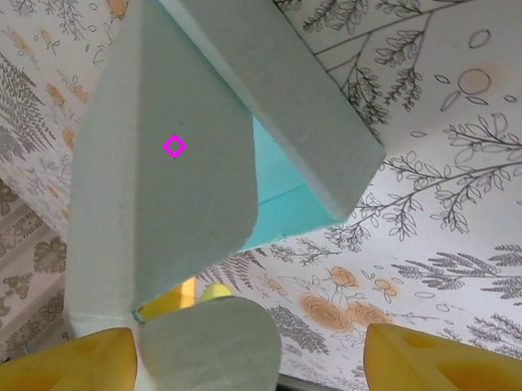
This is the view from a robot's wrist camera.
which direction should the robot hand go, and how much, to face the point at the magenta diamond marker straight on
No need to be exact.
2 centimetres to the left, 4 centimetres up.
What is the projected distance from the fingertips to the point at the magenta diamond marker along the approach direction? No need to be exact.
~4 centimetres.
